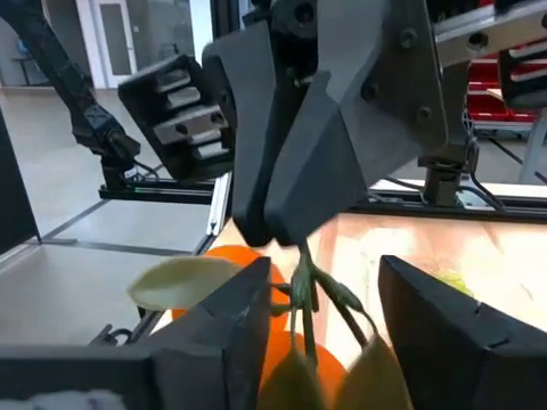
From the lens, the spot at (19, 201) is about 215 centimeters away.
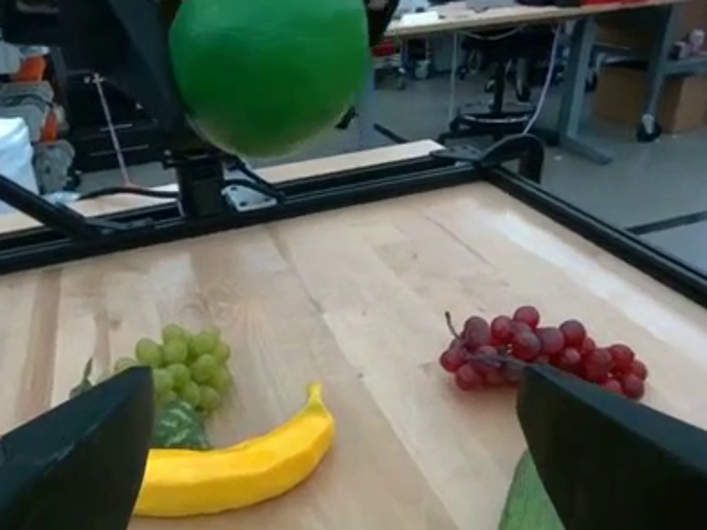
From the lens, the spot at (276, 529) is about 33 centimeters away.
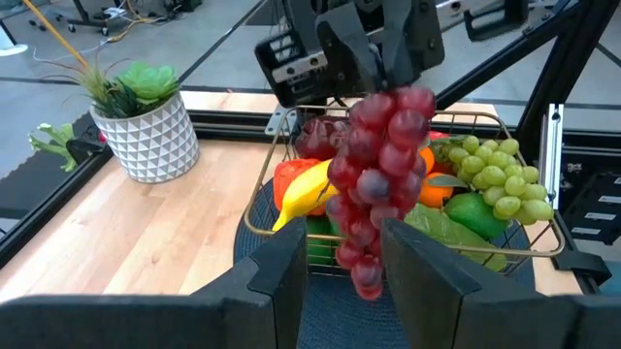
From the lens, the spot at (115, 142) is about 46 centimeters away.
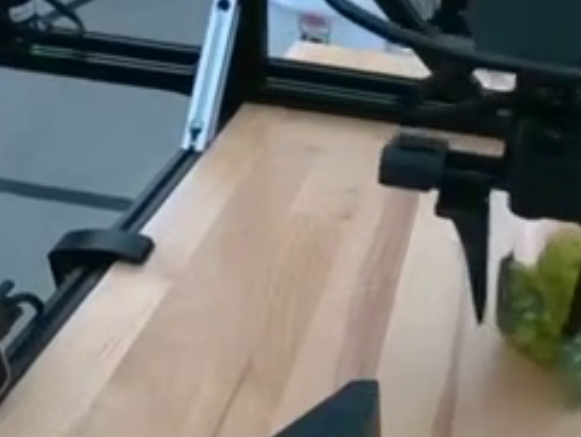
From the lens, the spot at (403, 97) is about 74 centimeters away.
